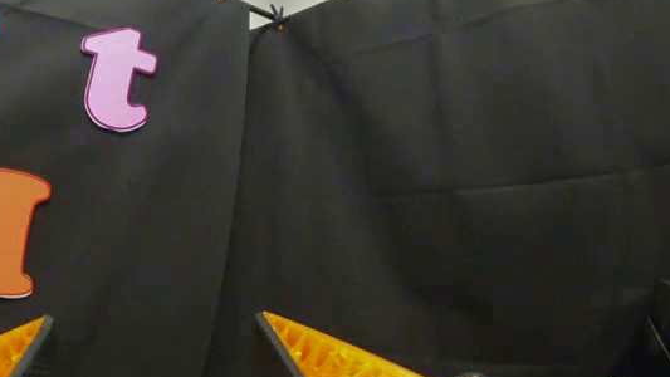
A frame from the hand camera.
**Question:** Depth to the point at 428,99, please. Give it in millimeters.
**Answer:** approx. 882 millimeters

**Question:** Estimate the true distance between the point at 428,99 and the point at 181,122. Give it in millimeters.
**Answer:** approx. 597 millimeters

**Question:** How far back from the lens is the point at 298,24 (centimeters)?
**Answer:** approx. 119.4 centimeters

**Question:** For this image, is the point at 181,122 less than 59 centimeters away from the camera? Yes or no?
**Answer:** no

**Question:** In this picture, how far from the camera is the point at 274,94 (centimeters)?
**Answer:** approx. 117.2 centimeters

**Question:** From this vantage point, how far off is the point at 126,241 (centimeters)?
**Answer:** approx. 79.2 centimeters

